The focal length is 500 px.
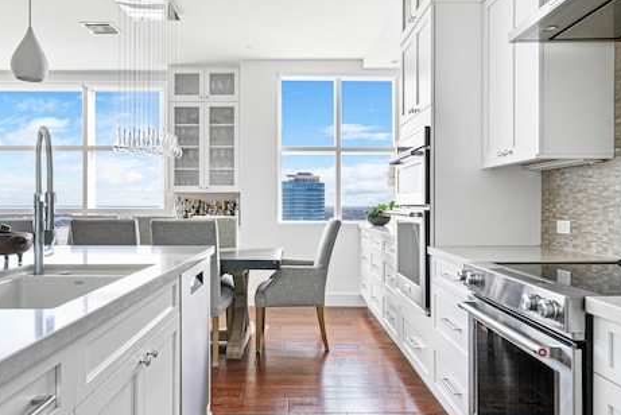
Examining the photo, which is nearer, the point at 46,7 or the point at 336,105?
the point at 46,7

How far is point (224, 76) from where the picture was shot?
19.0 feet

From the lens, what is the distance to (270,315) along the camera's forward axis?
191 inches

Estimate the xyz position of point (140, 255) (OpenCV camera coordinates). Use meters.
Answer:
(-0.73, 0.20, 2.09)

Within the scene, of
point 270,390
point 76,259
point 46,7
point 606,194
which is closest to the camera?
point 76,259

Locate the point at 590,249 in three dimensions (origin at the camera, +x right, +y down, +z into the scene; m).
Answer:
(1.32, 0.20, 2.49)

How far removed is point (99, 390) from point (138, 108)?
534 cm

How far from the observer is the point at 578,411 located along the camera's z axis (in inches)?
52.1

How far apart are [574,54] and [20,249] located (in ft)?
7.98

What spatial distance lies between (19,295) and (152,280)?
0.52 metres

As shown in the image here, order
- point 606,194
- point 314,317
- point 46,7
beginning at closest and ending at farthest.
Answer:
point 606,194 → point 46,7 → point 314,317

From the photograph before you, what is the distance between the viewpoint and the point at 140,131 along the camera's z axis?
429cm

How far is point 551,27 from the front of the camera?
2.09 m

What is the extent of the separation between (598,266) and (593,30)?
0.95 m

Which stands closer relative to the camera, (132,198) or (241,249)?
(241,249)

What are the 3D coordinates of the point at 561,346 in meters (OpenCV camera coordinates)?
(0.65, 0.37, 1.37)

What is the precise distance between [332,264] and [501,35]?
3.36 m

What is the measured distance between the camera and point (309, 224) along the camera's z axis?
5603mm

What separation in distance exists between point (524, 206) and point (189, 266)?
196cm

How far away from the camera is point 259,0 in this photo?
13.4 feet

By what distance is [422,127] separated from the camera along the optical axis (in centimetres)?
307

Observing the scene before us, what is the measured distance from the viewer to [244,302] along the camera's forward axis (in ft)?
12.0
